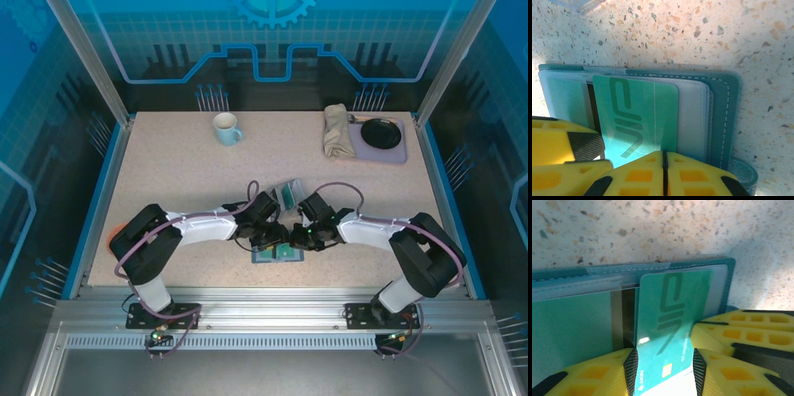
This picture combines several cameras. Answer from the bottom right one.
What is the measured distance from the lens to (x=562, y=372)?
6.3 cm

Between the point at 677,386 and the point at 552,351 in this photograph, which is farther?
the point at 677,386

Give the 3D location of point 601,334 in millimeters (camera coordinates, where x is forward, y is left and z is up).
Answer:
(80, 31, -18)

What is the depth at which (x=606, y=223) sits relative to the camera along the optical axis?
0.07 meters

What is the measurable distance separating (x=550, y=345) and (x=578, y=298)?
24 mm

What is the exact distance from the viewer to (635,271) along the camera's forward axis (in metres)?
0.08

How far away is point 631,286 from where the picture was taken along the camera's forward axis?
0.08 m

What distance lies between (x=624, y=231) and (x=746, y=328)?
8.8cm

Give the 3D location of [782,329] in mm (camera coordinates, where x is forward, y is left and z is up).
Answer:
(92, -70, -18)

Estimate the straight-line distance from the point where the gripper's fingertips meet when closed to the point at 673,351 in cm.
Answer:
2.5

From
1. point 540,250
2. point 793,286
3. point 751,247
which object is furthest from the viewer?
point 793,286

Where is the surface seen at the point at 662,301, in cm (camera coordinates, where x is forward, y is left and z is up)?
(9.3, 0.0, -0.2)

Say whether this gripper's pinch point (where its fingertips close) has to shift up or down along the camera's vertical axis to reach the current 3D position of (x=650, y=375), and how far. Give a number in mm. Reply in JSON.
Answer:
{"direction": "down", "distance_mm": 21}

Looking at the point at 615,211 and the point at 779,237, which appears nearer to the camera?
the point at 615,211

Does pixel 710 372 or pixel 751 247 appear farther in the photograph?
pixel 751 247

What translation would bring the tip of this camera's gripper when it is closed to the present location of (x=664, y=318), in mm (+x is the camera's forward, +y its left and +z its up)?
(5, 0, 22)

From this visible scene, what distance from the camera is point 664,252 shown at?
9.0cm

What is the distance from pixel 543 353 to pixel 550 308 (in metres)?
0.02

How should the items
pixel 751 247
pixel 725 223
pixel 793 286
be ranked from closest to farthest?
pixel 725 223 < pixel 751 247 < pixel 793 286

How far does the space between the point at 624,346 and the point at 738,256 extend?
10.6 centimetres

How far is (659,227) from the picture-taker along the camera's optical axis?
82 mm

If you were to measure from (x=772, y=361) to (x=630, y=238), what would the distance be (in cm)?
8.8

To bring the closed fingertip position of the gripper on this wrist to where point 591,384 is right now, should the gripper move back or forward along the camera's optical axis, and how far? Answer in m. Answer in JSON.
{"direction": "back", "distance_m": 0.037}

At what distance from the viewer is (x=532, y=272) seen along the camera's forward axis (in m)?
0.06

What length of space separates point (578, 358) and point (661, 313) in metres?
0.05

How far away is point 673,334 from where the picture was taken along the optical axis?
0.356ft

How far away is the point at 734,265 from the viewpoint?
124 millimetres
